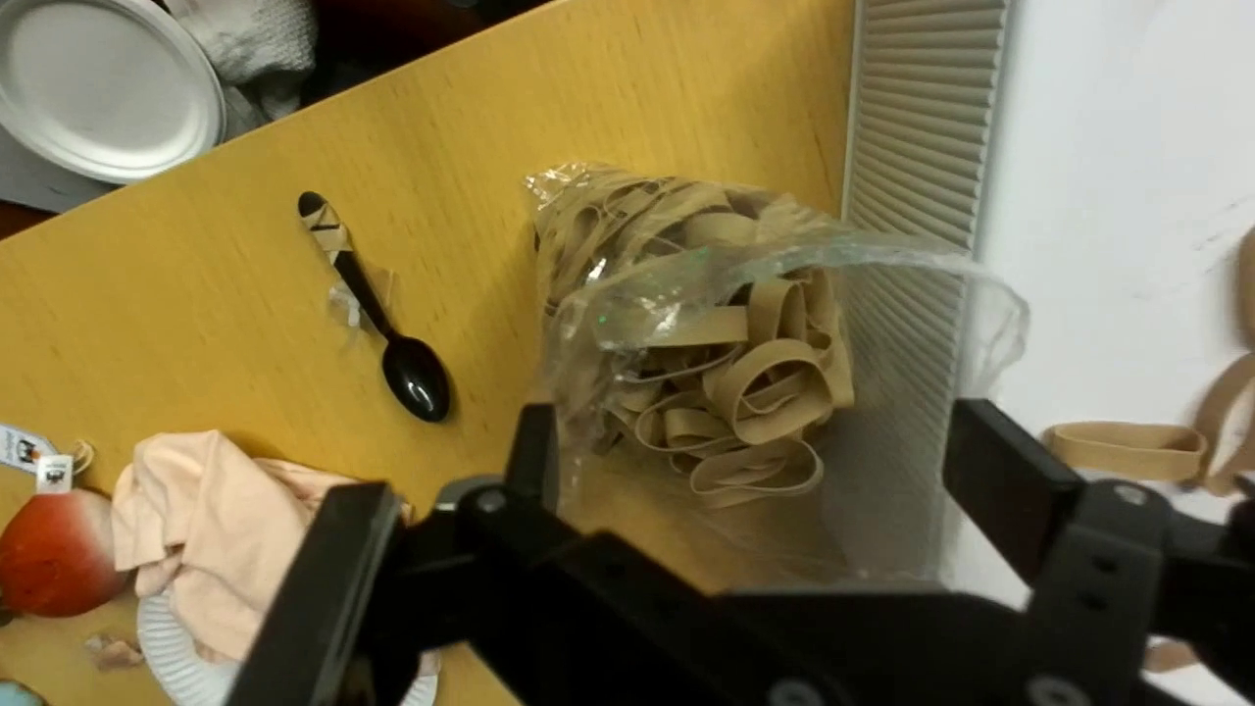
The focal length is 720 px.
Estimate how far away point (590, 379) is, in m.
0.204
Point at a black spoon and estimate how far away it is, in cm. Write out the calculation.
Position in the image: (416, 376)
Edges: (305, 192), (441, 419)
Size in the image = √((441 - 305)² + (419 - 192)²) = 265 px
Actual size ≈ 15.7 cm
Depth = focal length · actual size / size in the image = 720 · 15.7 / 265 = 42.7 cm
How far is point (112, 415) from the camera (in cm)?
48.3
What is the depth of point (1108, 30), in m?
0.234
